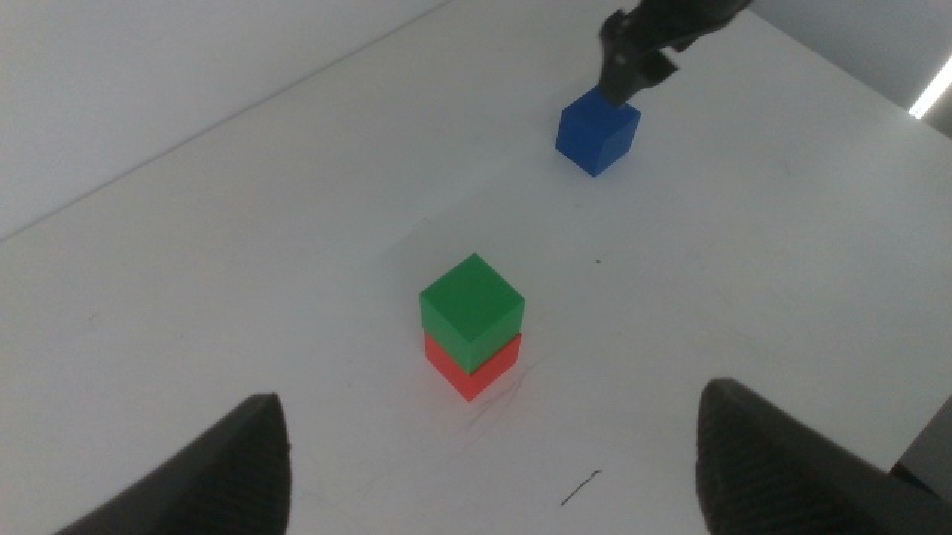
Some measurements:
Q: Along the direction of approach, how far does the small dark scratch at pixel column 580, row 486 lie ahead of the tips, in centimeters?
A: 28.9
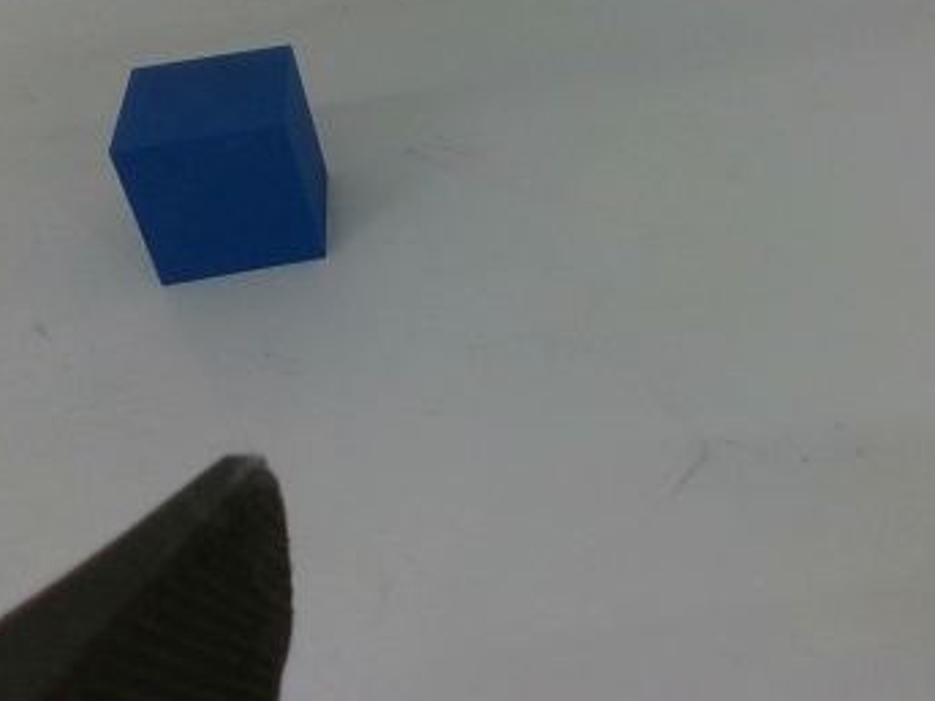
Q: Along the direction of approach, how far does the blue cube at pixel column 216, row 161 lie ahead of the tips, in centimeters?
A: 24.3
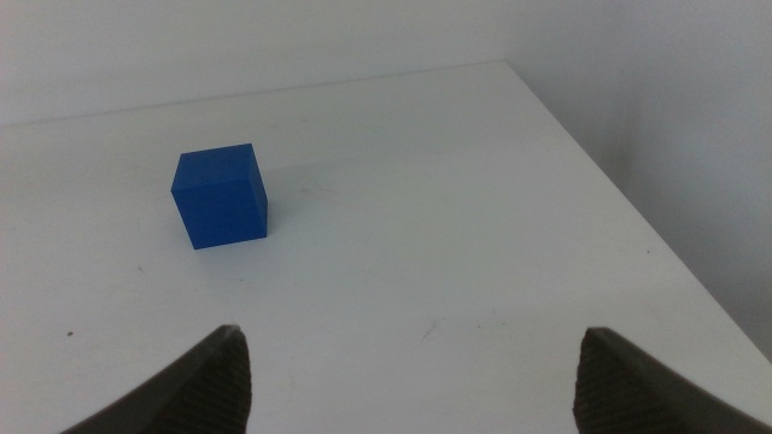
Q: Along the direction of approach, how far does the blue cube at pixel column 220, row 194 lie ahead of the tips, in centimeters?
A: 24.3
